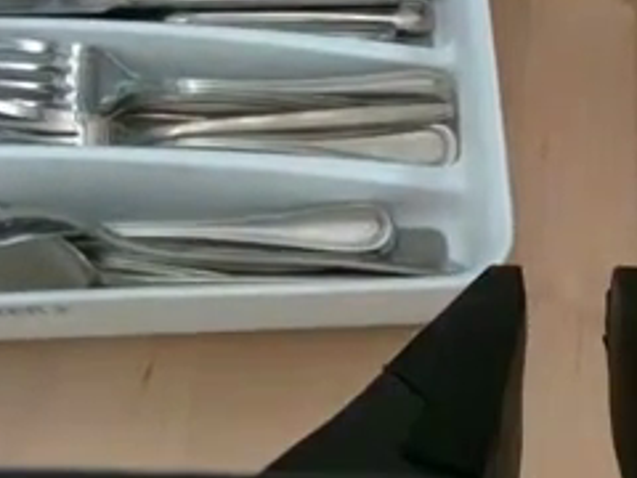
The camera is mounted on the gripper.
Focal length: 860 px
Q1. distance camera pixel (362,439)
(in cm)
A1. 6.5 centimetres.

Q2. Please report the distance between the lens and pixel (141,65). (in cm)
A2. I'd say 33.6 centimetres.

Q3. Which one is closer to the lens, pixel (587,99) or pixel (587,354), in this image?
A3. That would be pixel (587,354).

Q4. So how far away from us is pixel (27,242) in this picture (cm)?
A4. Depth: 28.7 centimetres.

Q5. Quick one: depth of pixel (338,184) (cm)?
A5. The depth is 30.5 centimetres.

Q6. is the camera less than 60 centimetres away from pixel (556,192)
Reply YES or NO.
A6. YES

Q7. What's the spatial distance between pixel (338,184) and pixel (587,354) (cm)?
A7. approx 10.4 centimetres

